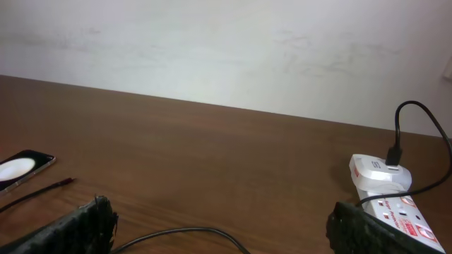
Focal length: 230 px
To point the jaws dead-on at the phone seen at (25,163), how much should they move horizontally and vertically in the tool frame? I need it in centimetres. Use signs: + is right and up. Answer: (-33.6, -14.5)
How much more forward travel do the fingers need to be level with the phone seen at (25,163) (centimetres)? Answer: 24.8
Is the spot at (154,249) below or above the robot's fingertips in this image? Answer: below
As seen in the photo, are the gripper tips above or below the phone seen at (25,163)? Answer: below
